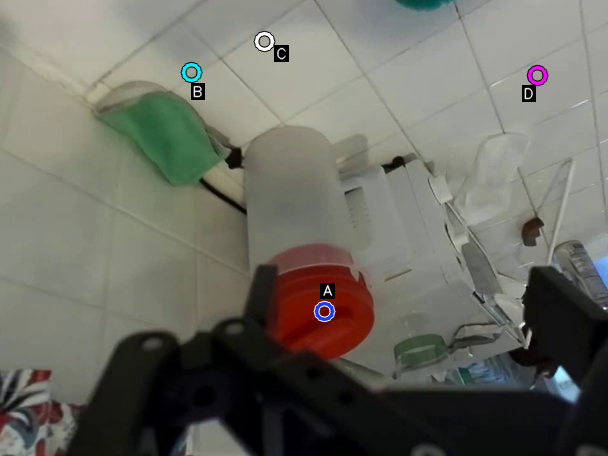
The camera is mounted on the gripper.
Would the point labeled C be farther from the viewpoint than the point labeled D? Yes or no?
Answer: No.
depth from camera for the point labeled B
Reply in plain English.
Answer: 46.9 centimetres or so.
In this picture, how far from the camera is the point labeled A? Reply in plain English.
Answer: 43.3 centimetres.
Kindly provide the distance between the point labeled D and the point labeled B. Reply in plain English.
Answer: Best guess: 39.3 centimetres.
